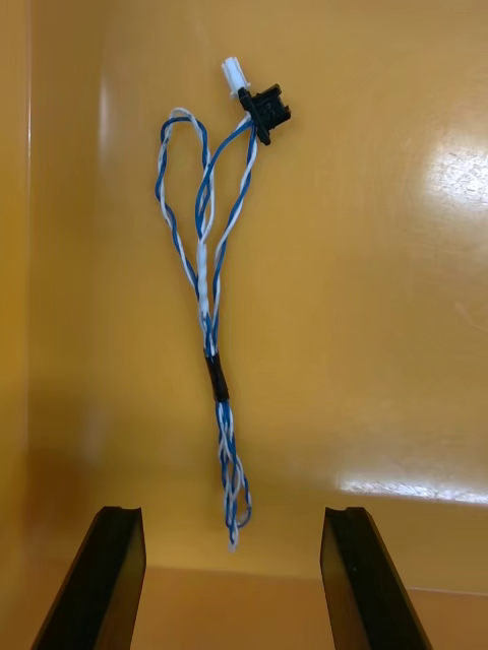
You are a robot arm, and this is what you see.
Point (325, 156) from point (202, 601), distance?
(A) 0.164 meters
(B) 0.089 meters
(A) 0.164 meters
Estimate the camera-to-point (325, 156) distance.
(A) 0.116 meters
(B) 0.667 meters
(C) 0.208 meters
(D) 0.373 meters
(A) 0.116 meters
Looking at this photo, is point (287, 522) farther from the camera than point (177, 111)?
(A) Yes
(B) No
(A) Yes
